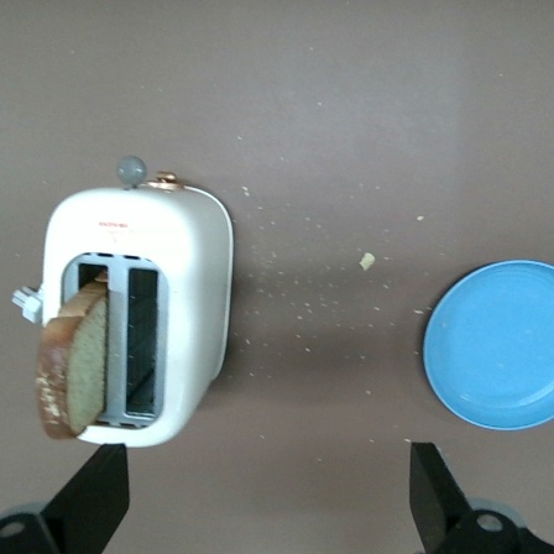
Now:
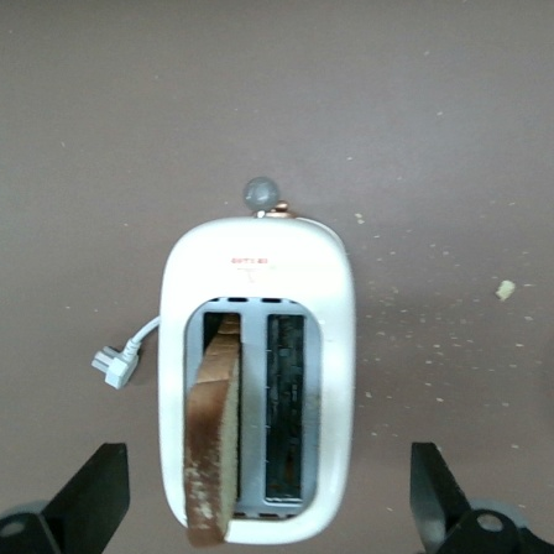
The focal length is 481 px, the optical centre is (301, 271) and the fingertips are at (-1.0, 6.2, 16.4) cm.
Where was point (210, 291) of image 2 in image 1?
[83, 246]
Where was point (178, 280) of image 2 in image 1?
[58, 235]
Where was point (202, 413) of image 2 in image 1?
[53, 339]
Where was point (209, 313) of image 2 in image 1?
[83, 264]
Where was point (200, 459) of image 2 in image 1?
[49, 372]
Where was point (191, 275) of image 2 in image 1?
[67, 232]
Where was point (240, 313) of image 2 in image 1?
[107, 266]
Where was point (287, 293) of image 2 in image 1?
[143, 253]
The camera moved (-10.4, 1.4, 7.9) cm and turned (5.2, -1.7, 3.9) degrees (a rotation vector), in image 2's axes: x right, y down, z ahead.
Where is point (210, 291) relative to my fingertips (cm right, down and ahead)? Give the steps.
In image 1: (83, 246)
Lens distortion: small
Corrected for the turn = (83, 246) rotated by (-5.2, 1.7, -3.9) degrees = (100, 304)
Disparity in x = 100 - 210 = -110 px
Pixels from centre = 100 - 301 = -201 px
Depth = (focal length · move right - pixels from centre · move ahead) / disparity = (481 · (-10.4) - (-201) · 7.9) / (-110) = (-5002.4 - (-1587.9)) / (-110) = -3414.5 / (-110) = 31.0 cm
Right of the camera = (x - centre x) · depth / focal length = (210 - 301) · 31.0 / 481 = -5.9 cm
Down from the camera = (y - centre y) · depth / focal length = (291 - 271) · 31.0 / 481 = 1.3 cm
From the fingertips = (right, down, depth) - fingertips = (-5.9, 1.3, 31.0) - (-1.0, 6.2, 16.4) = (-4.9, -4.9, 14.6) cm
Between the fingers? no
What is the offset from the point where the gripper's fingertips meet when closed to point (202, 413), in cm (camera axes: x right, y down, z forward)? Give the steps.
In image 1: (53, 339)
Lens distortion: small
Corrected for the turn = (53, 339) rotated by (-5.2, 1.7, -3.9) degrees = (73, 399)
Disparity in x = 73 - 202 = -129 px
Pixels from centre = 73 - 301 = -228 px
Depth = (focal length · move right - pixels from centre · move ahead) / disparity = (481 · (-10.4) - (-228) · 7.9) / (-129) = (-5002.4 - (-1801.2)) / (-129) = -3201.2 / (-129) = 24.8 cm
Right of the camera = (x - centre x) · depth / focal length = (202 - 301) · 24.8 / 481 = -5.1 cm
Down from the camera = (y - centre y) · depth / focal length = (413 - 271) · 24.8 / 481 = 7.3 cm
From the fingertips = (right, down, depth) - fingertips = (-5.1, 7.3, 24.8) - (-1.0, 6.2, 16.4) = (-4.1, 1.1, 8.4) cm
Between the fingers? no
